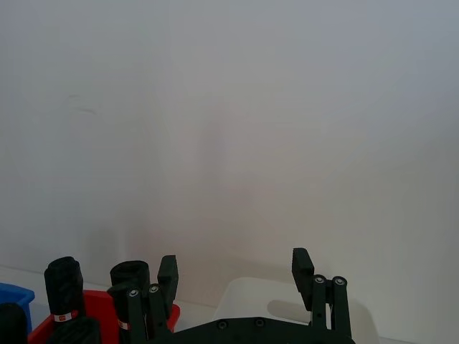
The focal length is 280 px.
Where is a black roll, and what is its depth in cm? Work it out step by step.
Position in the image: (82, 330)
Opposite edges: (56, 330), (100, 330)
Span in pixels = 100 − 56 = 44 px
Physical span ≈ 4.0 cm
Depth = focal length × physical span / span in pixels = 280 × 4.0 / 44 = 25.5 cm
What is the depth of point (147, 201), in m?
0.51
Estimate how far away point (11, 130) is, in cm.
52.7
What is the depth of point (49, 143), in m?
0.52
